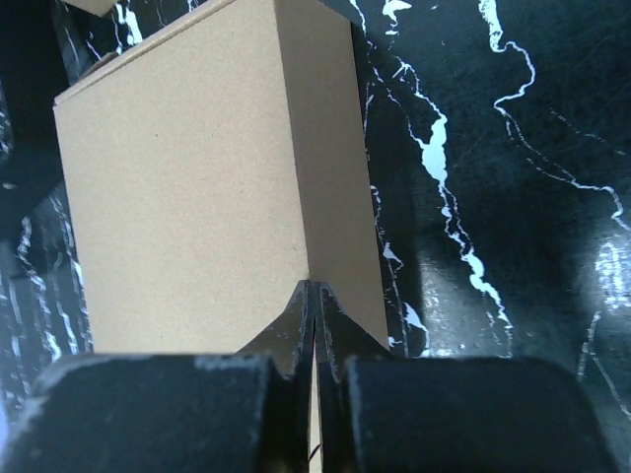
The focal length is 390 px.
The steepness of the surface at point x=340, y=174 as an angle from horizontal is 86°.
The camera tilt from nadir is 35°.
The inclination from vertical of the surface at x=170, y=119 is 89°.
